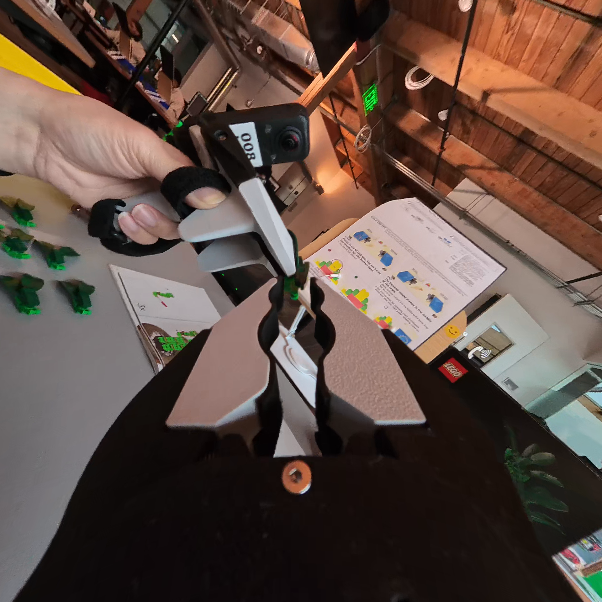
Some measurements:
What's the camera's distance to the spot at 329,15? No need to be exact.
Approx. 260 centimetres
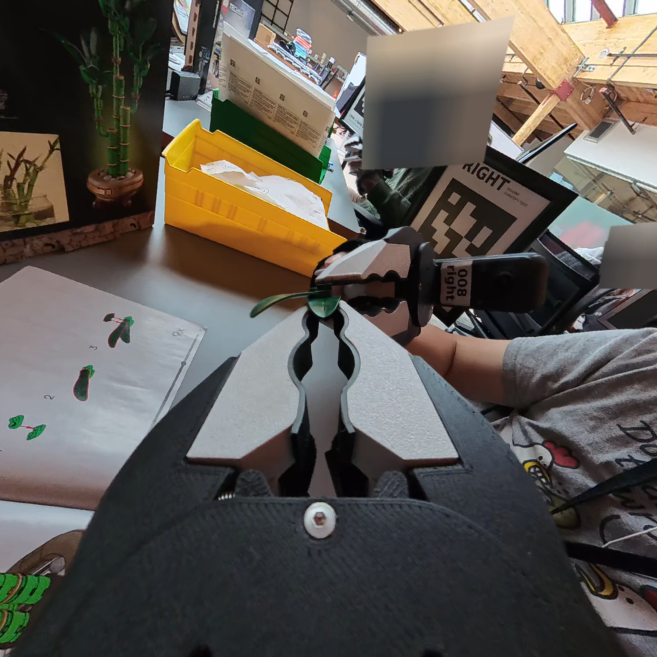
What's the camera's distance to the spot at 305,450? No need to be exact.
Approx. 28 centimetres
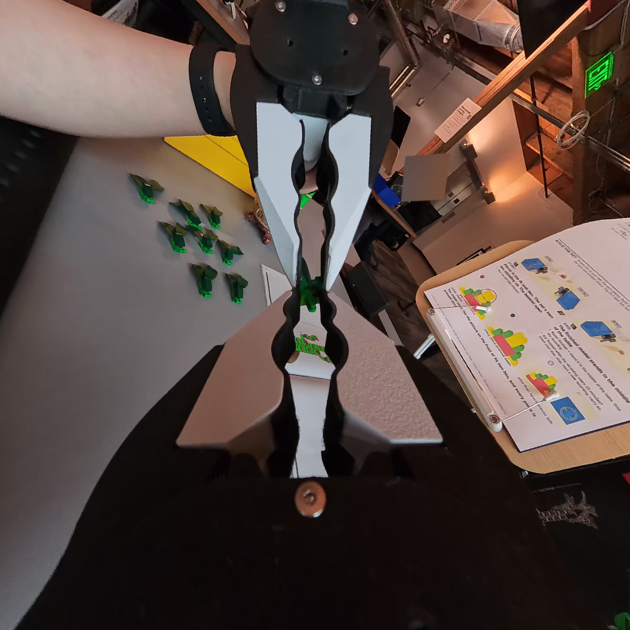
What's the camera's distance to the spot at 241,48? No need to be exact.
Approx. 14 centimetres
